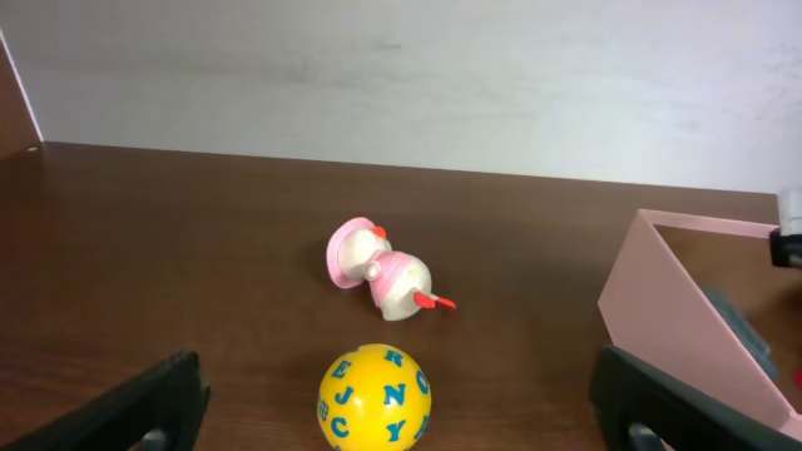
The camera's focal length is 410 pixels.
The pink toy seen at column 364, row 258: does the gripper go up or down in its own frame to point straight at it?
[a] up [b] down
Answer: b
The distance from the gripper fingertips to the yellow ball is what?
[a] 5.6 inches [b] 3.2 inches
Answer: a
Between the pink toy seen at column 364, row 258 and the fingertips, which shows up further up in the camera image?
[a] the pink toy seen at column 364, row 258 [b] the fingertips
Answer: a
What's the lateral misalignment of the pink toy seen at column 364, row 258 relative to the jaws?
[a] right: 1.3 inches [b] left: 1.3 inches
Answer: b
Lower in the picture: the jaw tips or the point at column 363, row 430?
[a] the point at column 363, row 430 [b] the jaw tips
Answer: a
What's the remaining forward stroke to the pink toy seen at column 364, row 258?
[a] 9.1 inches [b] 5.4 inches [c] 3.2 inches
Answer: a
